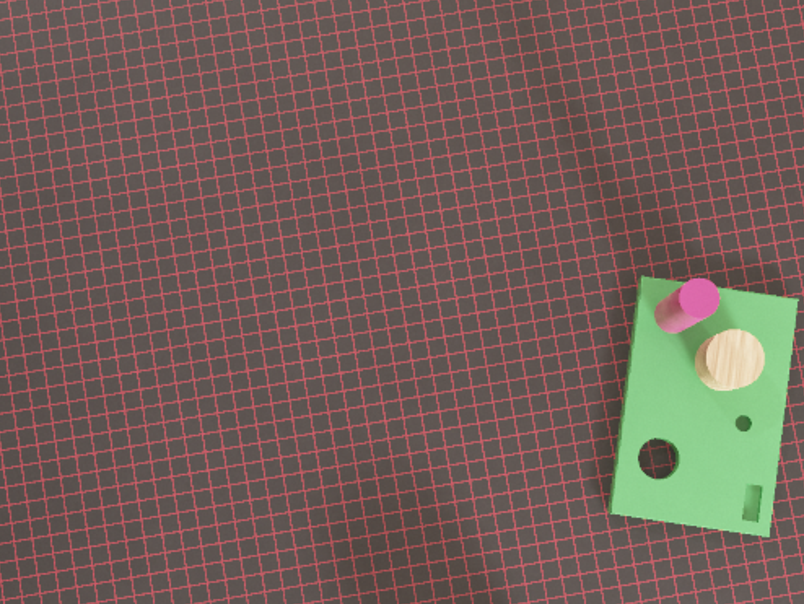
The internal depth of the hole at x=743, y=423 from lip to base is 6 millimetres.
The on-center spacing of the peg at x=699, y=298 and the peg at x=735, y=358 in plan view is 31 millimetres.
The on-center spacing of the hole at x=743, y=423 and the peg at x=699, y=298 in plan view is 58 millimetres.
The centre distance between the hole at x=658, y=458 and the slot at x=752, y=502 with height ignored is 46 millimetres.
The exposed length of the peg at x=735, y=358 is 26 millimetres.
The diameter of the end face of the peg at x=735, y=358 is 25 millimetres.
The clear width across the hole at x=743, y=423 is 7 millimetres.
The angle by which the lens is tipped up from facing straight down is 7 degrees.
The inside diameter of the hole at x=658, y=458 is 19 millimetres.
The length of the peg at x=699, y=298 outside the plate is 63 millimetres.
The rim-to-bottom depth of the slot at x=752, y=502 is 4 millimetres.
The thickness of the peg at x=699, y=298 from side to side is 17 millimetres.
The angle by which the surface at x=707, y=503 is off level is 0 degrees.
